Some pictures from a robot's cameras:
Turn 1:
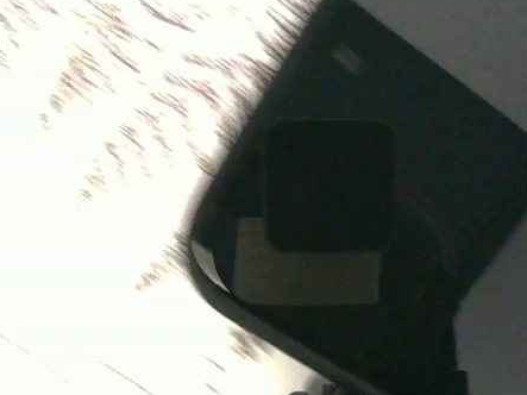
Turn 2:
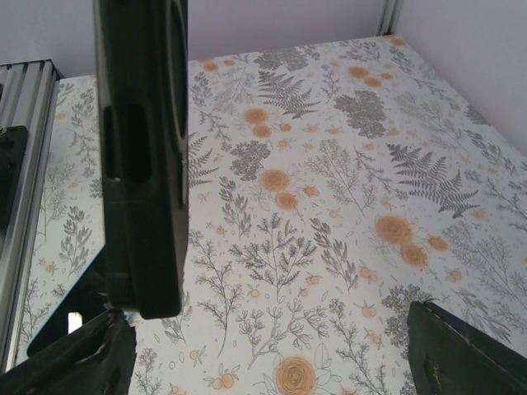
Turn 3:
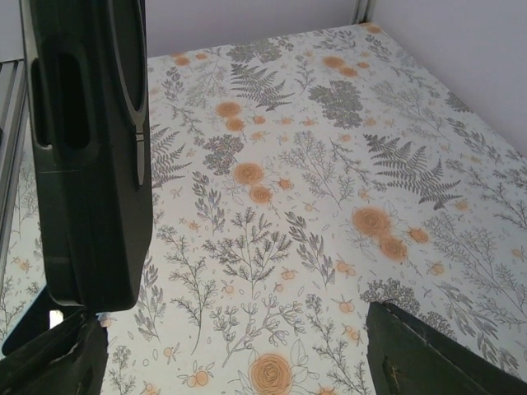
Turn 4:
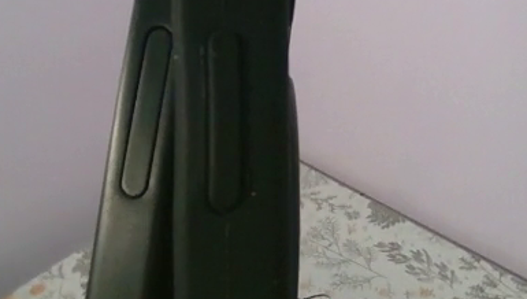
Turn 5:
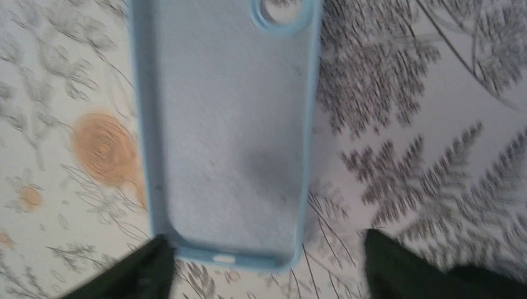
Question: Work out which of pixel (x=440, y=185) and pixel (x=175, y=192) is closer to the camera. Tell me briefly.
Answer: Closer: pixel (x=440, y=185)

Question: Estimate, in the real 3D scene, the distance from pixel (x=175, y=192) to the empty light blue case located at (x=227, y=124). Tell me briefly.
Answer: Looks like 47 mm.

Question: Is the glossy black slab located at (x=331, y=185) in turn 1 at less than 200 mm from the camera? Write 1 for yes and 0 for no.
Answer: 1

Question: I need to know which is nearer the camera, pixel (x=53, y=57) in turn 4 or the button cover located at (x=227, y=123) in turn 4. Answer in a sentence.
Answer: Pretty sure it's the button cover located at (x=227, y=123) in turn 4.

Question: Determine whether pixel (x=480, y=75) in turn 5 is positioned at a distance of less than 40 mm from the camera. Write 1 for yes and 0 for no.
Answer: 0

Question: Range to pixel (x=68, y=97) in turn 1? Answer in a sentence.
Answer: It's 95 mm away.

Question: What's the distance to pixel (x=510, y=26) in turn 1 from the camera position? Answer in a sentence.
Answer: I'd say 89 mm.

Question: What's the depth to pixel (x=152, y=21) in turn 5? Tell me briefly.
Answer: Roughly 115 mm.

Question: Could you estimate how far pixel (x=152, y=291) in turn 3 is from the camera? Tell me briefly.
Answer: Somewhere near 379 mm.

